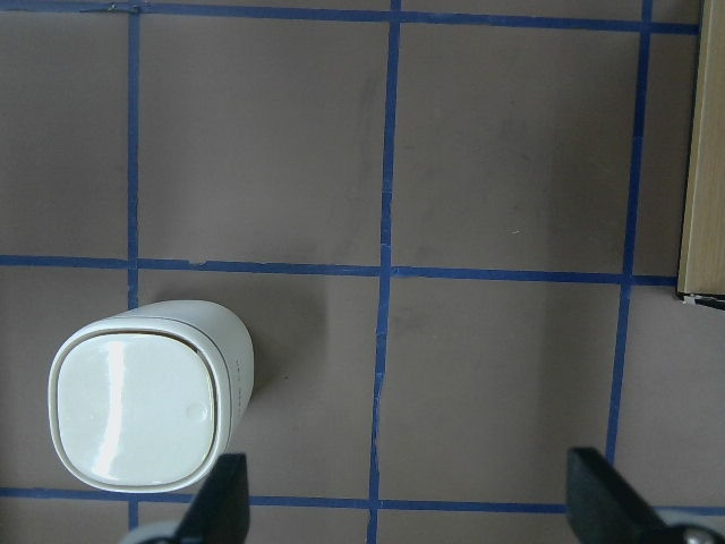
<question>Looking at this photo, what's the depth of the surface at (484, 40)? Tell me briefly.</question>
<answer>Measured from the camera, the surface at (484, 40) is 0.48 m away.</answer>
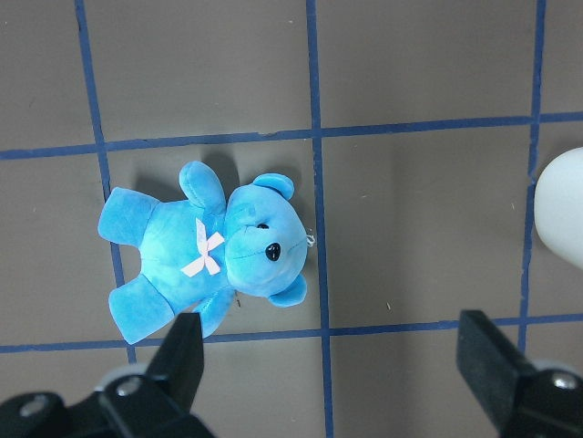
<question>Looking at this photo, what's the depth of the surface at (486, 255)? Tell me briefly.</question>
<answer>Measured from the camera, the surface at (486, 255) is 0.48 m away.</answer>
